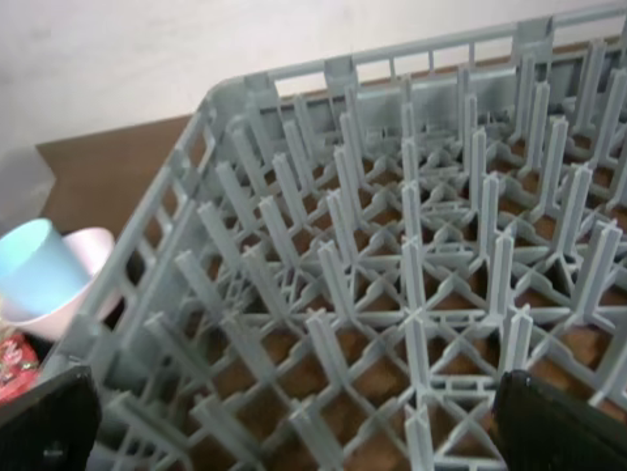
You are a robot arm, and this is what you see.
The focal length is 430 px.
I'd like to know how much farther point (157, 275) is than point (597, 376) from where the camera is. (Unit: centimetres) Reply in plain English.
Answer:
By about 9.9 centimetres.
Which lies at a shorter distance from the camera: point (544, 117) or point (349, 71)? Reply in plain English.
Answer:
The closer one is point (544, 117).
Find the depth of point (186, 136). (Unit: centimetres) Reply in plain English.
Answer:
Approximately 41.3 centimetres.
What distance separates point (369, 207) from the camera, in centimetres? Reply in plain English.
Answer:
Roughly 40.7 centimetres.
